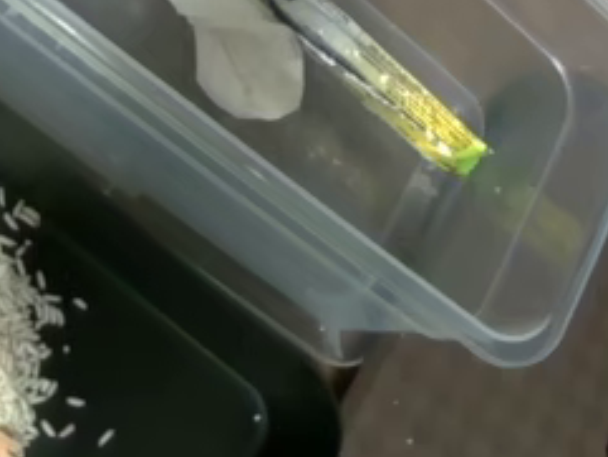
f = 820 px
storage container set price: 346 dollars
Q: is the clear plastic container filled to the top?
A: no, it's mostly empty
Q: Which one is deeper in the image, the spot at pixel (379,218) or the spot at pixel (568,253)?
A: The spot at pixel (379,218).
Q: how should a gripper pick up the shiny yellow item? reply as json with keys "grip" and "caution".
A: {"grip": "pinch it gently across its narrow width", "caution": "avoid bumping the container walls"}
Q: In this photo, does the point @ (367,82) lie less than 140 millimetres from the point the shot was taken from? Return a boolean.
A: False
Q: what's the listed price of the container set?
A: 346 dollars
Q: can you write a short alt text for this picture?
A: a clear plastic container holding a shiny yellow strip sits beside a black tray with scattered white grains.
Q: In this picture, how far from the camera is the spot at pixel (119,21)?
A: Approx. 311 millimetres.
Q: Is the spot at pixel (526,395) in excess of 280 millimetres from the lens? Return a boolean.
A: True
